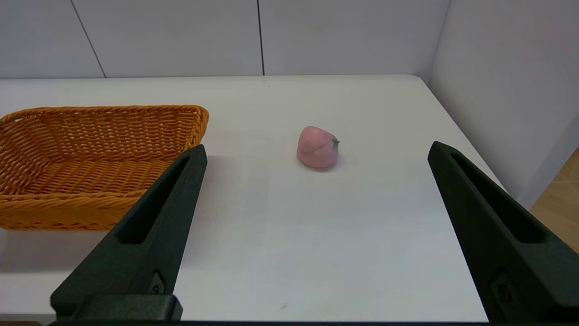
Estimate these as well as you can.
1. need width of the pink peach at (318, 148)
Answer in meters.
Best guess: 0.05m.
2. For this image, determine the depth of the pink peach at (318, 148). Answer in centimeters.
That's 37cm.
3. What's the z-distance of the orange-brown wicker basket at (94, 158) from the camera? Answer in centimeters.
The camera is 42cm from the orange-brown wicker basket at (94, 158).
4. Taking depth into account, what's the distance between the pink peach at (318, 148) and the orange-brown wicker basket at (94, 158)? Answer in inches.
Estimated: 13in.
